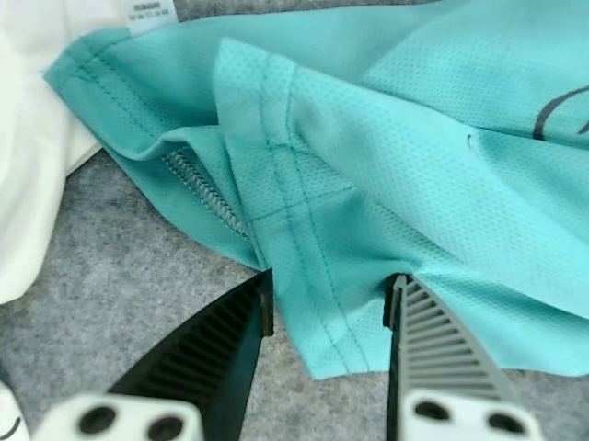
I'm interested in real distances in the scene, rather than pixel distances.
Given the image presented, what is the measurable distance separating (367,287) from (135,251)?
78 mm

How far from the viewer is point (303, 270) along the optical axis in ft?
0.434

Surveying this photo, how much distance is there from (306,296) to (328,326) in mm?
12

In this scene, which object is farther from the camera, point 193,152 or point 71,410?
point 193,152

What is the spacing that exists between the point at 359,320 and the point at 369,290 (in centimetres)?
1.1

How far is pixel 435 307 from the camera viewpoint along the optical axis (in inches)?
4.15

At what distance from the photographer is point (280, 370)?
143mm

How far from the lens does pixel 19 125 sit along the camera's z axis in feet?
0.404

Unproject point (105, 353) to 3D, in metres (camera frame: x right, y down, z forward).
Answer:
(-0.064, 0.048, 0.147)

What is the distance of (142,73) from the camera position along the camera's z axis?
126mm

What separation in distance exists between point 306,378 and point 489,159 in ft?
0.302

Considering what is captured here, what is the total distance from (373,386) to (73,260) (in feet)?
0.360

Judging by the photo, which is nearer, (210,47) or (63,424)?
(63,424)

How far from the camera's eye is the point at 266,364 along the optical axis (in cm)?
14.3

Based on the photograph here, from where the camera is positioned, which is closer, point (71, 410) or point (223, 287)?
point (71, 410)

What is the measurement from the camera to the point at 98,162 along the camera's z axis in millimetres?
137

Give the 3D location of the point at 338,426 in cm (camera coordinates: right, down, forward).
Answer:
(1.7, 7.2, 14.4)

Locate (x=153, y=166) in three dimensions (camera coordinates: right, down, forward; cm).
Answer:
(-4.2, -1.6, 13.2)

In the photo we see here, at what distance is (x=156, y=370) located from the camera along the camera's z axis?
0.087 metres

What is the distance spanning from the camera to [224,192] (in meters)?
0.127

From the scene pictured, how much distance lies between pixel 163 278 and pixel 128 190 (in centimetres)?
3.2
